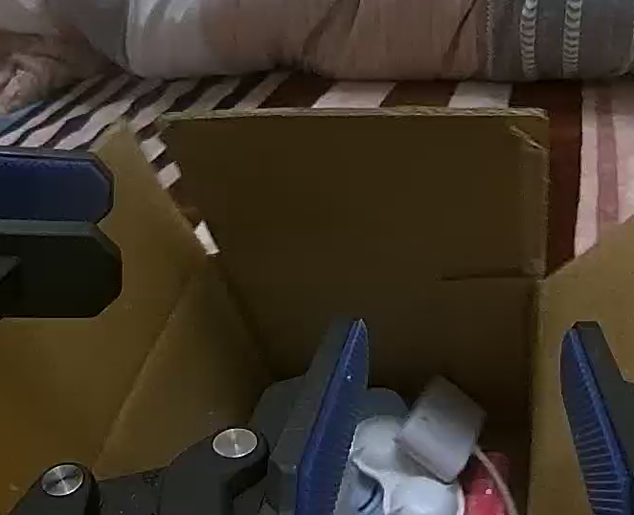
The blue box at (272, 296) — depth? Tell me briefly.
This photo doesn't show any blue box.
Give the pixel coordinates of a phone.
I don't see the phone anywhere in the frame.
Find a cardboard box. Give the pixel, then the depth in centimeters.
(361, 205), 19.8cm
